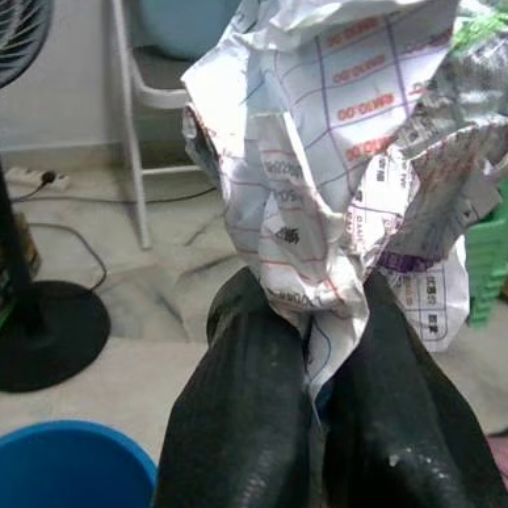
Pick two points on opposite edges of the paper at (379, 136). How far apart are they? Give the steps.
True size ≈ 5.4 cm
Endpoints: (236, 14), (476, 218)
Apparent size = √((476 - 236)² + (218 - 14)²) = 315 px
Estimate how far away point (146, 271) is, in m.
1.220
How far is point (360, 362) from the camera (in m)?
0.062
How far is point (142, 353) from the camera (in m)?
1.042
